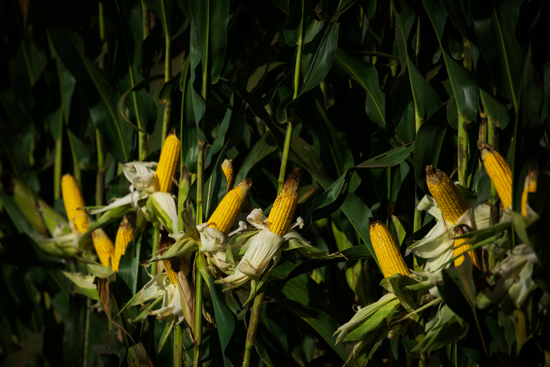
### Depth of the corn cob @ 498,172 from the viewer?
926 mm

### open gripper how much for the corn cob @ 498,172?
47 mm

